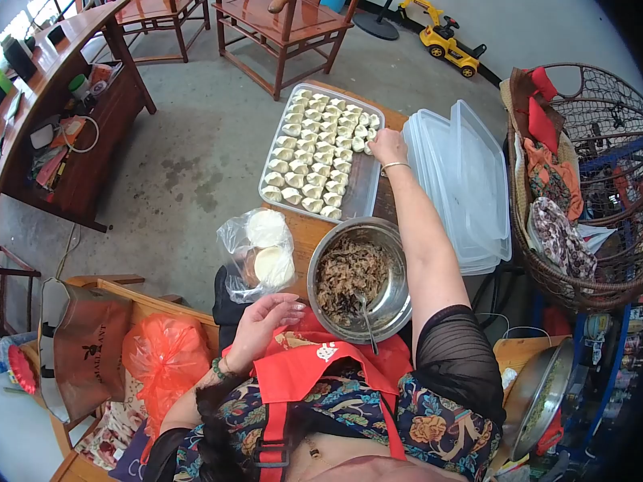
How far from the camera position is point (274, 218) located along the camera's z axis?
47.7 cm

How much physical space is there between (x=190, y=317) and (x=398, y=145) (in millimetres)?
660

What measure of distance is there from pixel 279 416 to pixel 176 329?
41.8 centimetres

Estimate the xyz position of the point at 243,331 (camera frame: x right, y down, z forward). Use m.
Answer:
(-0.114, 0.136, 0.340)

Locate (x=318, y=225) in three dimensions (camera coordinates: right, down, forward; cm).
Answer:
(-0.7, -3.4, 55.0)

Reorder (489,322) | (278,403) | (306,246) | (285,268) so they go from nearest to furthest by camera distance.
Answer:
(278,403) < (285,268) < (306,246) < (489,322)

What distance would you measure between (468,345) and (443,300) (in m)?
0.076

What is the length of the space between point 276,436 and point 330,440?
0.055 metres

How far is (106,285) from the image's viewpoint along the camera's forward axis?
525mm

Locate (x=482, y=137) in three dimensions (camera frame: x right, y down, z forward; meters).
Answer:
(0.539, -0.332, 0.632)

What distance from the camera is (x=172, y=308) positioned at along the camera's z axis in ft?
1.899

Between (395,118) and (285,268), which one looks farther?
(395,118)

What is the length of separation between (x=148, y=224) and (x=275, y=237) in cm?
86.5

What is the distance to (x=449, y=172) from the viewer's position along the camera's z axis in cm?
48.9

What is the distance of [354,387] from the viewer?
0.895 ft

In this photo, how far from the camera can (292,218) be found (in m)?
0.540

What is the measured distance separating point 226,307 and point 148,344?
8.41 inches

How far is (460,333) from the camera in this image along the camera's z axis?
0.782ft

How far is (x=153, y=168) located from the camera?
0.971m

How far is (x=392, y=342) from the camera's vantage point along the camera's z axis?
0.522 m

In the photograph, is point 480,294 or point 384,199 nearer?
point 384,199

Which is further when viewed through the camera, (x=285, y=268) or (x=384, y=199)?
(x=384, y=199)

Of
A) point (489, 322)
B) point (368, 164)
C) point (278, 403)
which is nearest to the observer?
point (278, 403)
